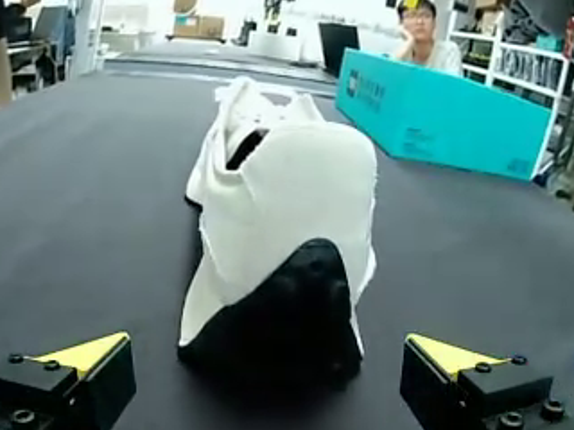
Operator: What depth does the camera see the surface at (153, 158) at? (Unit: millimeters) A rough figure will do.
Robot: 383 mm
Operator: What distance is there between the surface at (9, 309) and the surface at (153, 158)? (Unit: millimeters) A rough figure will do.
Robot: 249 mm
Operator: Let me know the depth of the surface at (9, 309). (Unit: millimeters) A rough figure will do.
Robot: 161 mm
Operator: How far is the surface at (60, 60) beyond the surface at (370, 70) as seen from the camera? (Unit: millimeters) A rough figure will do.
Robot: 1470 mm
